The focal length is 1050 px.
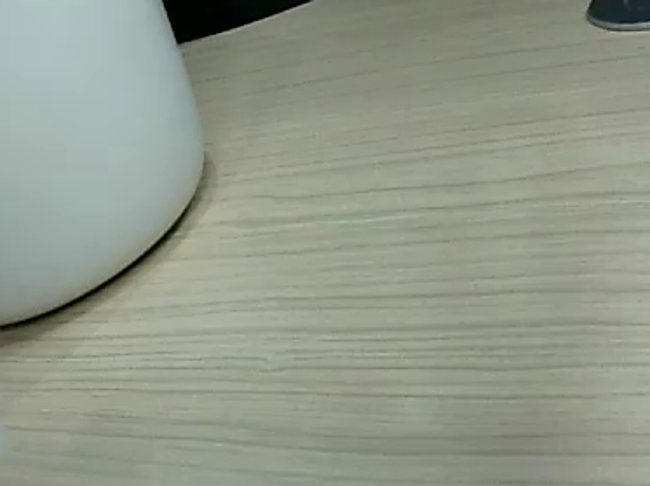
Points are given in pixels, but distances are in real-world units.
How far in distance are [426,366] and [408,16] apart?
0.543 ft

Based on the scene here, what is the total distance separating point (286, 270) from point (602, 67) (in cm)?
8.4

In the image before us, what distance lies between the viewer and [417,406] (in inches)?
5.60

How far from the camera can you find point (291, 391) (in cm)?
15.6

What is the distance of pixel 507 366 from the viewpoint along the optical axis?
14.2 centimetres

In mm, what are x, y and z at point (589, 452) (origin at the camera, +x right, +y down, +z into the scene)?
(32, 26, 122)

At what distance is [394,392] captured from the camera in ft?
0.481

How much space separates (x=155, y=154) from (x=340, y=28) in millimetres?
112

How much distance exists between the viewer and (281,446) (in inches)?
5.72

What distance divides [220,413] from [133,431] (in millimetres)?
16

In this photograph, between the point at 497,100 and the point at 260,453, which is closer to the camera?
the point at 260,453

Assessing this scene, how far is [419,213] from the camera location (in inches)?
7.43

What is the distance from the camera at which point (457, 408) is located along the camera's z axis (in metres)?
0.139

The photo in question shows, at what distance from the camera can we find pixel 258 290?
0.187 m

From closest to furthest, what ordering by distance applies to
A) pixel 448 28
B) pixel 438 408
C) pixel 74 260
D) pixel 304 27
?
pixel 438 408 < pixel 74 260 < pixel 448 28 < pixel 304 27

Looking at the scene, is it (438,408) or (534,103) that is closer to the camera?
(438,408)

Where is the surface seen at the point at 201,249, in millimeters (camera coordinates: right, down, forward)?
(-25, 1, 209)

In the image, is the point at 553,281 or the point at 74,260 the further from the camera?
the point at 74,260

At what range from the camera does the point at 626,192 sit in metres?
0.170

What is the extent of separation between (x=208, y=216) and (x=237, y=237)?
0.016m

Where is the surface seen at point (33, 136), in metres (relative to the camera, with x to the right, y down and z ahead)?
(-0.055, -0.020, 0.187)

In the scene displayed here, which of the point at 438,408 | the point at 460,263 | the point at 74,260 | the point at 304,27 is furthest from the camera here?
the point at 304,27
